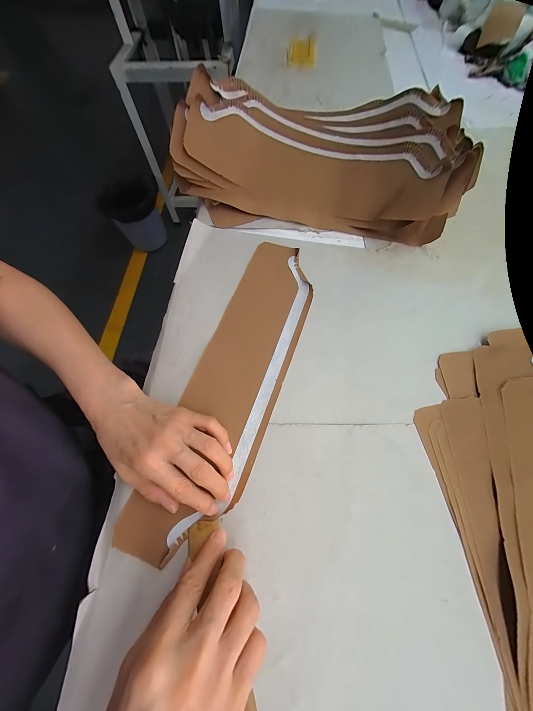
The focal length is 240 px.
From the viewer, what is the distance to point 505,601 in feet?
0.676

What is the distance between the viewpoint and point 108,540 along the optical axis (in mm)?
225

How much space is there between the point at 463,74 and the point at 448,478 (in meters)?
0.958

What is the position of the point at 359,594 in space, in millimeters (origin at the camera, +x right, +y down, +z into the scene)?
(87, 224, 221)

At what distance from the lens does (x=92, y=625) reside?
20.4cm

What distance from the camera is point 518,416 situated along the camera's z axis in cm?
25.4

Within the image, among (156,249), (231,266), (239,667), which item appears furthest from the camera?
(156,249)

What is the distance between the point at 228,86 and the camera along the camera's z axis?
36.8 cm

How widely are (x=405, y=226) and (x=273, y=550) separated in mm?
440

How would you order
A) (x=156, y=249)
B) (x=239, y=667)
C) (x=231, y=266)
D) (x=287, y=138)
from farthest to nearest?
(x=156, y=249)
(x=287, y=138)
(x=231, y=266)
(x=239, y=667)

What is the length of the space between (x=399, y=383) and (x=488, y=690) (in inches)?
10.18

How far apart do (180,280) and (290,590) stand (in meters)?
0.372

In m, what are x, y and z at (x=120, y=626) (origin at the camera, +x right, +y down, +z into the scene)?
(-0.127, 0.235, 0.205)

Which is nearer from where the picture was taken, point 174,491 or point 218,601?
point 218,601

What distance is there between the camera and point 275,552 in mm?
229

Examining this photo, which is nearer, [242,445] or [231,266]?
[242,445]

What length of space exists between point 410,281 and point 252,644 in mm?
425

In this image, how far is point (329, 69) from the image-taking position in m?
0.755

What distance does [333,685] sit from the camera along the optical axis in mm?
198

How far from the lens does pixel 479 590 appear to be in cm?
21.5

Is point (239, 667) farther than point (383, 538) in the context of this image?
No

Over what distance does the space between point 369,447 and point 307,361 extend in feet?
0.397

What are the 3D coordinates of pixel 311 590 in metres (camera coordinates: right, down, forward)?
(0.042, 0.219, 0.220)
